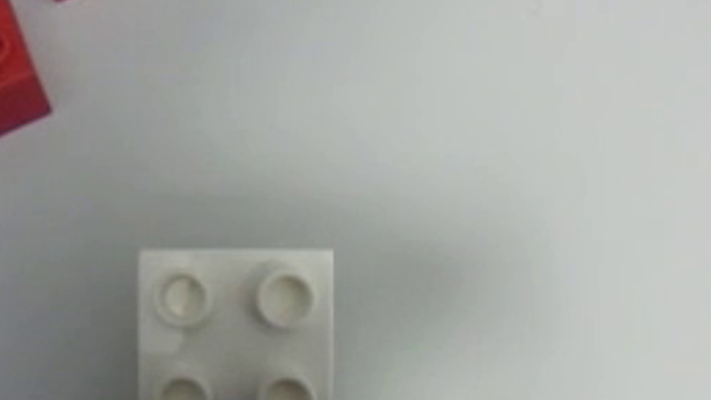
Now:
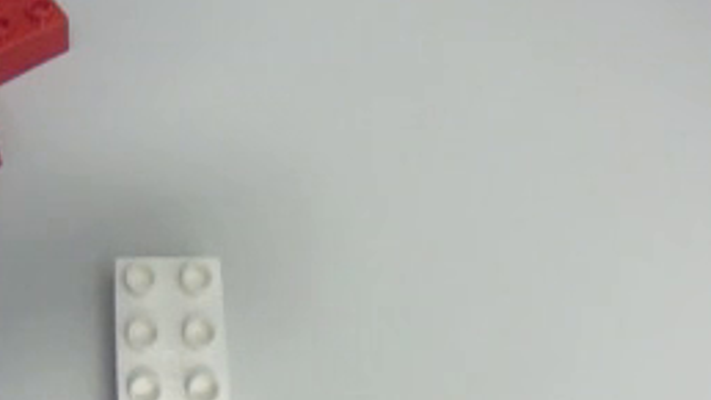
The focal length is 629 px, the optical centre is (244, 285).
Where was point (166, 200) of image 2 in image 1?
[287, 180]
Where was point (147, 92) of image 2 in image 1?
[267, 21]
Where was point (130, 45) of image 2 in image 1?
out of view
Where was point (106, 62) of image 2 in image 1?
out of view
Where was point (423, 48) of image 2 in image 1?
[628, 4]
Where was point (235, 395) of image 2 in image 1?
out of view
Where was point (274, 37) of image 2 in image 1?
out of view
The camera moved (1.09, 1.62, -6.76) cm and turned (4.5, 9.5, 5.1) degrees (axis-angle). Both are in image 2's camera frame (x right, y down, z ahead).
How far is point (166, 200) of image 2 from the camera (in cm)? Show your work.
Match in image 1: (287, 180)
Lens distortion: small
Without the rotation = (287, 180) rotated by (-4.5, -9.5, -5.1) degrees = (175, 231)
Parallax in y = 231 - 200 = 31 px
Pixels from centre = 231 - 285 = -54 px
Depth = (focal length * move down - pixels from centre * move ahead) / parallax = (629 * 1.62 - (-54) * (-6.76)) / 31 = (1018.98 - 365.04) / 31 = 653.94 / 31 = 21.1 cm
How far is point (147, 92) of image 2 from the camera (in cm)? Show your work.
Match in image 1: (267, 21)
Lens distortion: too large to triangulate
Depth by eye ≈ 22.1 cm
